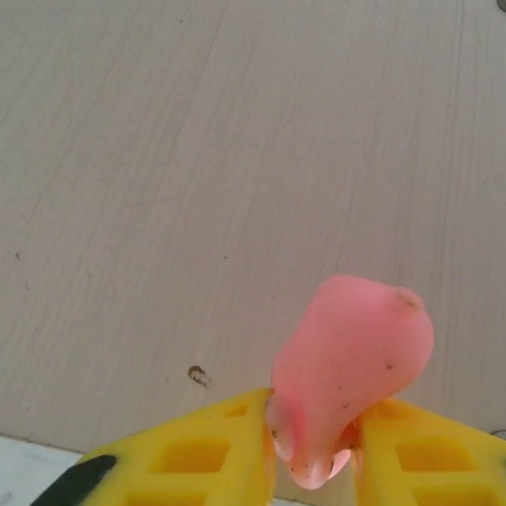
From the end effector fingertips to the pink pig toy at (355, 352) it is 2.0 centimeters.
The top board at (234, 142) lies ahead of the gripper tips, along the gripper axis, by 6.8 centimeters.
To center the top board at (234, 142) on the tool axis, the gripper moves 2.5 centimeters to the left and 4.4 centimeters up.
